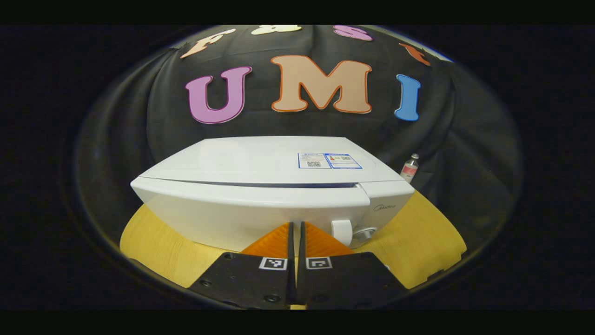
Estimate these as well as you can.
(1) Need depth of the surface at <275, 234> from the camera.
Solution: Measured from the camera, the surface at <275, 234> is 4.5 in away.
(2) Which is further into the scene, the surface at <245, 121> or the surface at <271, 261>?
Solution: Between the surface at <271, 261> and the surface at <245, 121>, the one that lies farther from the camera is the surface at <245, 121>.
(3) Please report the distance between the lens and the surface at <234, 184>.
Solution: From where the picture was taken, the surface at <234, 184> is about 5.9 in away.
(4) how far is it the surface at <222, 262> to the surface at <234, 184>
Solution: As the crow flies, the surface at <222, 262> to the surface at <234, 184> is 4.0 in.
